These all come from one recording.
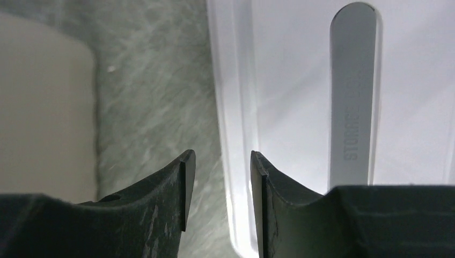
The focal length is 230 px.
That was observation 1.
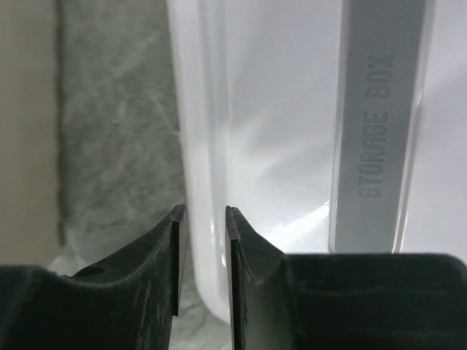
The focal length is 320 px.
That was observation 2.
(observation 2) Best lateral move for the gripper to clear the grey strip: left.
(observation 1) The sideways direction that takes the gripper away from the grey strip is left.
